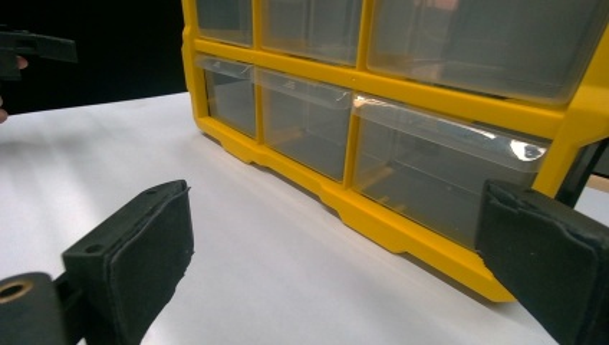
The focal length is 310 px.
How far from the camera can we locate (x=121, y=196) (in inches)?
11.19

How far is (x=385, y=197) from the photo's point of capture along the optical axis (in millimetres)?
237

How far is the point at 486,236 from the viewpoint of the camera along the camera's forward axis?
0.09m

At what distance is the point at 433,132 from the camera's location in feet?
0.59

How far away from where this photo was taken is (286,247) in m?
0.23

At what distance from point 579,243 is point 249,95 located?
30.9cm

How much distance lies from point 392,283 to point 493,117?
11.7 centimetres

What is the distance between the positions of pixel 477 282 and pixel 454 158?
0.249 ft

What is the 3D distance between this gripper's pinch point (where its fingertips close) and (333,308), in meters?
0.10

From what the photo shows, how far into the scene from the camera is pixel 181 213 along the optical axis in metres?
0.08

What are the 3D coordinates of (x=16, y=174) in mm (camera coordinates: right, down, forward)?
(-287, 2, 310)

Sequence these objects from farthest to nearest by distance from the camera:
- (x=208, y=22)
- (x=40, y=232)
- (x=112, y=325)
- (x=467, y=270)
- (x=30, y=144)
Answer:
(x=30, y=144) > (x=208, y=22) > (x=40, y=232) > (x=467, y=270) > (x=112, y=325)

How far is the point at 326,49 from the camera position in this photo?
0.760ft

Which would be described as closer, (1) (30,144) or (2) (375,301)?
(2) (375,301)

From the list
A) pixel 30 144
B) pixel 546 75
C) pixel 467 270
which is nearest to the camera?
pixel 546 75

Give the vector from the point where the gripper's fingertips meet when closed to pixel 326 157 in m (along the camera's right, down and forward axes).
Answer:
(0.011, -0.019, 0.159)

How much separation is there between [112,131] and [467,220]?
1.432 feet

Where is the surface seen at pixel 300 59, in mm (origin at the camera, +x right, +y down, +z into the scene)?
(-2, -90, 250)

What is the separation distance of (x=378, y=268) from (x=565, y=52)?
0.511 ft

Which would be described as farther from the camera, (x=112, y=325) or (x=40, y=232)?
(x=40, y=232)

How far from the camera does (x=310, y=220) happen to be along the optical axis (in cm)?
26.0

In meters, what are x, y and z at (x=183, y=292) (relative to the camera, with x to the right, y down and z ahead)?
(-0.074, 0.074, 0.191)

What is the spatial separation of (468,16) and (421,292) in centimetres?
16.1

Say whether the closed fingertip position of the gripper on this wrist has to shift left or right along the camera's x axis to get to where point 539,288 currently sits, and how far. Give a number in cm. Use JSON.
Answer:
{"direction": "right", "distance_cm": 4.4}

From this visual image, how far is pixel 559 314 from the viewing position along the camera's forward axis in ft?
0.21

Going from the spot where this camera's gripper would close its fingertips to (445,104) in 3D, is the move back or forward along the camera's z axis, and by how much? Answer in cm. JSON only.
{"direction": "forward", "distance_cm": 6.0}

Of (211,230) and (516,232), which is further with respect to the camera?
(211,230)
